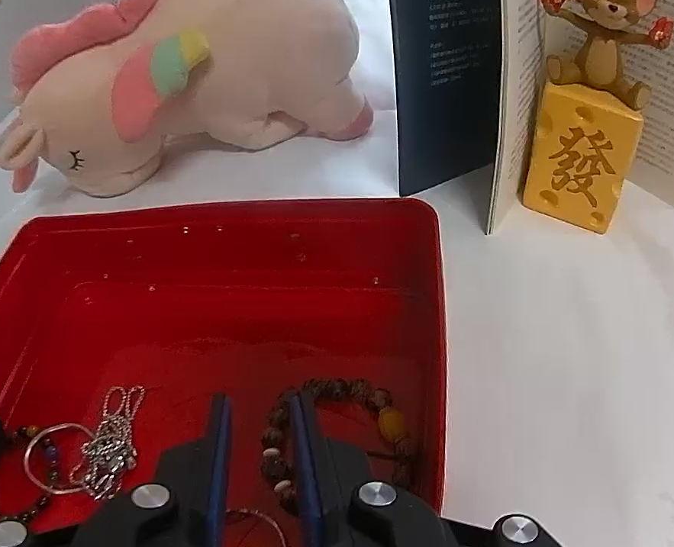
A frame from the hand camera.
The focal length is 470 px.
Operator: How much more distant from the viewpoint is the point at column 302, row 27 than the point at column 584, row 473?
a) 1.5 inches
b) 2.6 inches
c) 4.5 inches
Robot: c
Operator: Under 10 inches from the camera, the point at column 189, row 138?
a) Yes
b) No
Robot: b
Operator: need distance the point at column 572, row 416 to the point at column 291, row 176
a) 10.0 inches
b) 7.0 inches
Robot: a
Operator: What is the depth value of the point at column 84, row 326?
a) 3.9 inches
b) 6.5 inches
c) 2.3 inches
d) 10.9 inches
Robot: d
